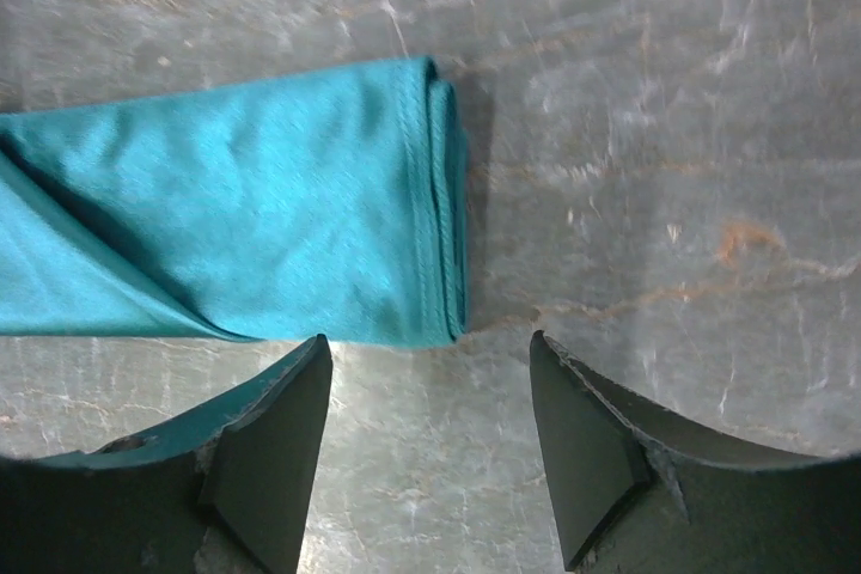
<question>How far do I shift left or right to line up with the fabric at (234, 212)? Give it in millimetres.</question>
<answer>Estimate: 68 mm left.</answer>
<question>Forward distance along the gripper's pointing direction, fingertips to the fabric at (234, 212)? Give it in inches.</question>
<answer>Still 2.1 in.</answer>
